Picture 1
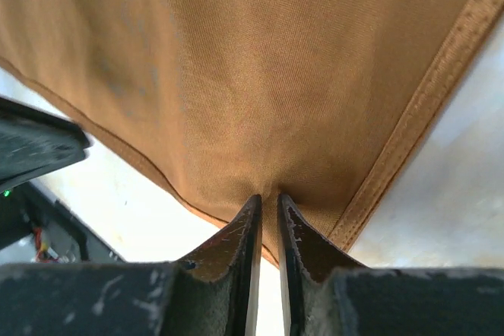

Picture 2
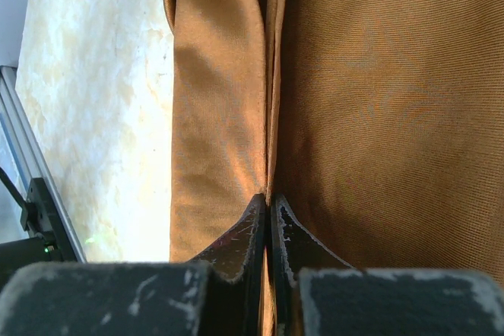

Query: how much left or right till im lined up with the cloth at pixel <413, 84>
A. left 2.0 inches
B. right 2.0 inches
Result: B
